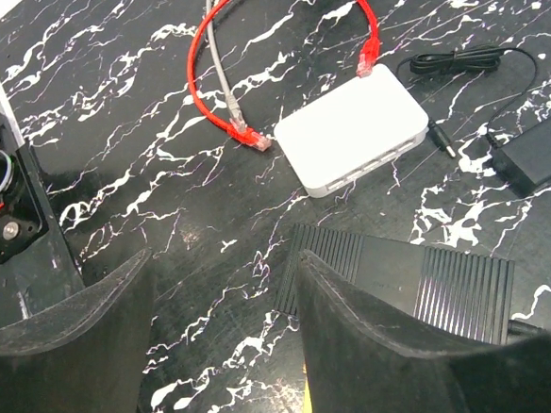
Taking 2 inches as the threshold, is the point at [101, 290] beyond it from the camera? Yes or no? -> Yes.
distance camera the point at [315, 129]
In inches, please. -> 13.1 inches.
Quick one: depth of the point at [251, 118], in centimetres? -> 37.9 centimetres.
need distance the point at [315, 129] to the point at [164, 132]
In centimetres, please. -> 15.7 centimetres.
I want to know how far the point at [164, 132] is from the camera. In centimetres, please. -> 39.9 centimetres.
